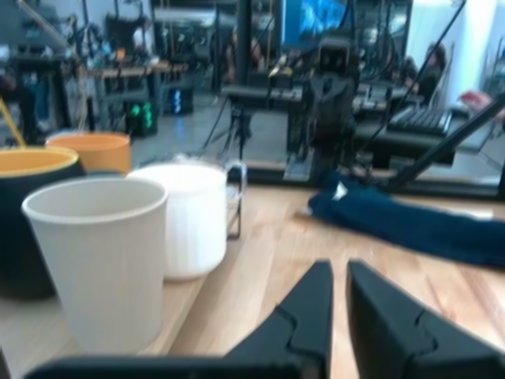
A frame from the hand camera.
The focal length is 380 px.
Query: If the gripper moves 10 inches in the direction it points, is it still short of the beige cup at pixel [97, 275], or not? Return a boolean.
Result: false
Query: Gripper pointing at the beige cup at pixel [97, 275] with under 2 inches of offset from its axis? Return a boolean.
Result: false
